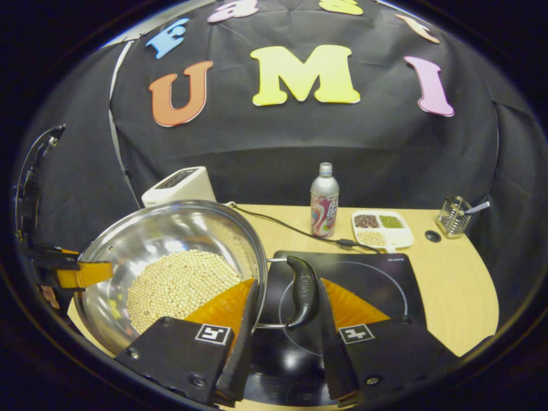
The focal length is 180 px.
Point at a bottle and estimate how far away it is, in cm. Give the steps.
Location: (325, 209)
Edge pixels: (310, 199), (338, 201)
Size in pixels = sqrt((338 - 310)^2 + (201 - 199)^2) = 28 px
Physical size ≈ 6.3 cm
Depth = focal length * physical size / size in pixels = 180 * 6.3 / 28 = 40.5 cm
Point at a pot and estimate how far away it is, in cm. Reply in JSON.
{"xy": [156, 234], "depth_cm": 24.6}
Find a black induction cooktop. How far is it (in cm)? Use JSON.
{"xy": [373, 279], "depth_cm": 26.6}
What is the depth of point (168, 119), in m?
0.559
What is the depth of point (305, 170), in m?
0.635
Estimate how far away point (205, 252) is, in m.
0.247
